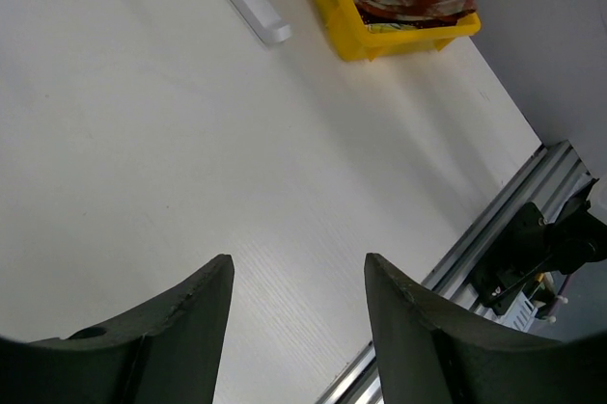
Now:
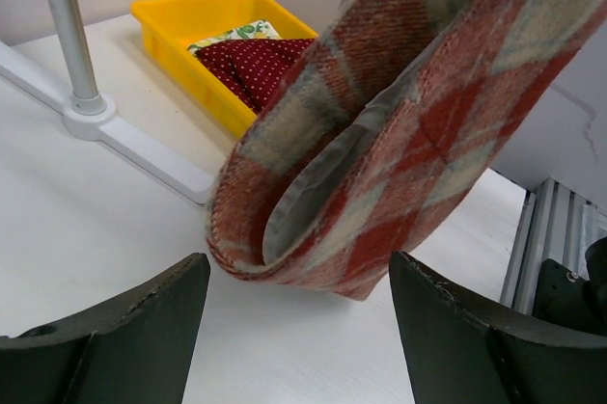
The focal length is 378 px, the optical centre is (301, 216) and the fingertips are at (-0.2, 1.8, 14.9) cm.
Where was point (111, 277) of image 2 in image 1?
[182, 77]
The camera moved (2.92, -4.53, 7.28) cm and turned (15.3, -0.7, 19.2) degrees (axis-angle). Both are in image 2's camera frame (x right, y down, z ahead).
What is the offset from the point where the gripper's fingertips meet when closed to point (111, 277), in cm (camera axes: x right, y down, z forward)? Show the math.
Same point in image 1: (182, 77)
Lens distortion: small
With the camera's turn undone = (182, 77) rotated by (-15.3, 0.7, -19.2) degrees = (171, 225)
Parallax in x = 171 − 111 = 60 px
Pixels from centre = 171 − 301 = -130 px
Depth = (focal length × move right − pixels from centre × move ahead) / parallax = (378 × 2.92 − (-130) × 7.28) / 60 = (1103.76 − (-946.4)) / 60 = 2050.16 / 60 = 34.2 cm
Right of the camera = (x − centre x) × depth / focal length = (111 − 301) × 34.2 / 378 = -17.2 cm
Down from the camera = (y − centre y) × depth / focal length = (277 − 216) × 34.2 / 378 = 5.5 cm
From the fingertips = (right, down, depth) − fingertips = (-17.2, 5.5, 34.2) − (-0.2, 1.8, 14.9) = (-17.0, 3.7, 19.3) cm
Between the fingers? no
